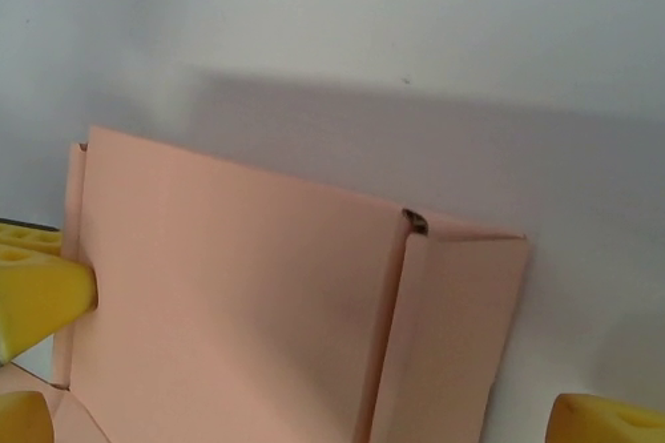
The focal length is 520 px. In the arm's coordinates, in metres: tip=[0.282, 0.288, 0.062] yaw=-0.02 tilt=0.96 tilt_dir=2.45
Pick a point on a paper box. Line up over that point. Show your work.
Paper box: at (278, 371)
Where the gripper would land: (328, 408)
Offset right in the picture ~ -0.015 m
Offset up in the picture ~ 0.005 m
Picture right, in the arm's axes = (cos(yaw), sin(yaw)) = (cos(-0.02), sin(-0.02)) = (1.000, -0.020)
Picture up, in the arm's axes = (-sin(yaw), cos(yaw)) = (0.020, 1.000)
Move = offset right * picture right + offset up * picture up = -0.015 * (1.000, -0.020) + 0.005 * (0.020, 1.000) = (-0.015, 0.005) m
Target = tip + move = (0.282, 0.288) + (-0.015, 0.005) = (0.267, 0.293) m
Length of the move = sqrt((-0.015)**2 + 0.005**2) = 0.016 m
Lined up already (within 0.02 m)? 0.016 < 0.02, so yes
